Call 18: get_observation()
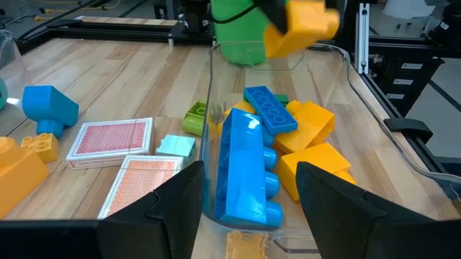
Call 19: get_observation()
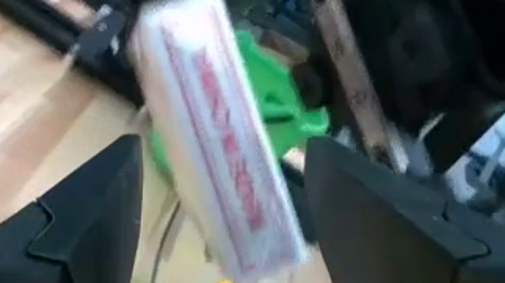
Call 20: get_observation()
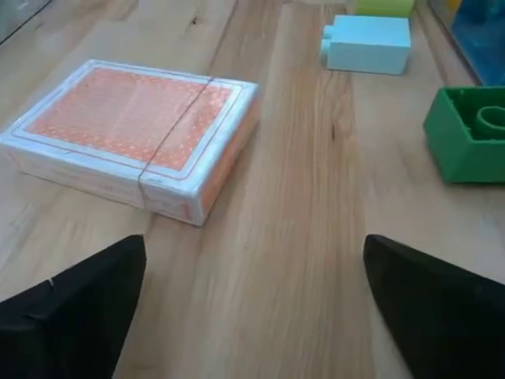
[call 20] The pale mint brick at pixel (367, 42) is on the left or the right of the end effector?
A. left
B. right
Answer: B
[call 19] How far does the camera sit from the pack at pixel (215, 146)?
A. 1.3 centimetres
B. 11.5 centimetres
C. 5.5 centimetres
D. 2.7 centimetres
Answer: B
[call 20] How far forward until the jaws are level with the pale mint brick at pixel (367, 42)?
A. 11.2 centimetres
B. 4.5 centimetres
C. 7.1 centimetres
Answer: C
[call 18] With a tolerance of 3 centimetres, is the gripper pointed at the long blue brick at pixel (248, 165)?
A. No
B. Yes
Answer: A
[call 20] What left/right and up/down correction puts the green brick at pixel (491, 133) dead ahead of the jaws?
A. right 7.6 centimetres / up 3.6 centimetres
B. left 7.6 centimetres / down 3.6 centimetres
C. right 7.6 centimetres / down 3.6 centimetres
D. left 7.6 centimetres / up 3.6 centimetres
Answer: A
